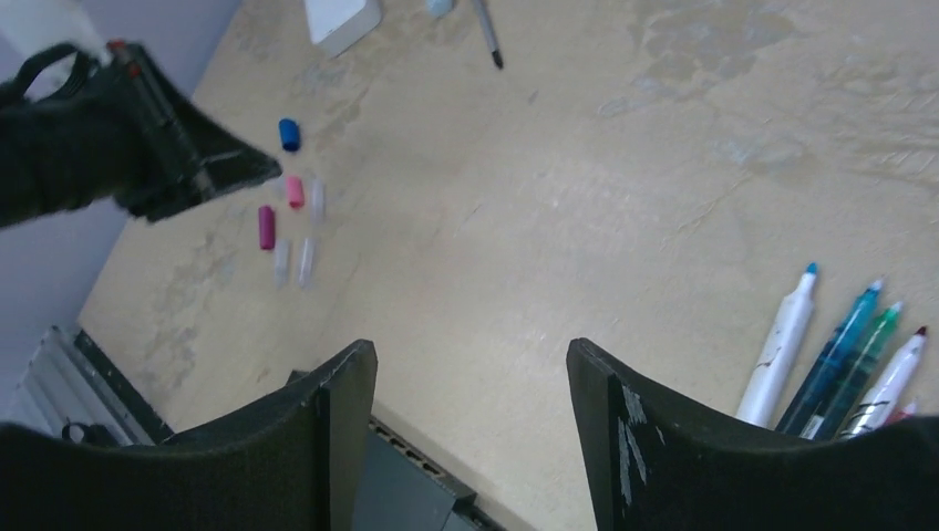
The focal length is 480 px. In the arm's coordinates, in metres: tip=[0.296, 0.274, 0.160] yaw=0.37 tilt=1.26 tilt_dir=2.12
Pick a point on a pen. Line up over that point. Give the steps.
Pen: at (839, 345)
Going straight down, the gripper lands at: (599, 409)
Error right in the picture ~ 0.115 m
Error up in the picture ~ 0.020 m
Picture right, in the arm's axes = (cos(yaw), sin(yaw)) = (cos(0.37), sin(0.37)) = (0.932, 0.362)
Picture up, in the arm's axes = (-sin(yaw), cos(yaw)) = (-0.362, 0.932)
Move = error right * picture right + error up * picture up = 0.115 * (0.932, 0.362) + 0.020 * (-0.362, 0.932) = (0.100, 0.060) m
New position = tip + move = (0.296, 0.274) + (0.100, 0.060) = (0.396, 0.334) m
Distance to move = sqrt(0.100**2 + 0.060**2) = 0.117 m
Lined up to begin with (within 0.02 m)? 0.117 >= 0.02, so no
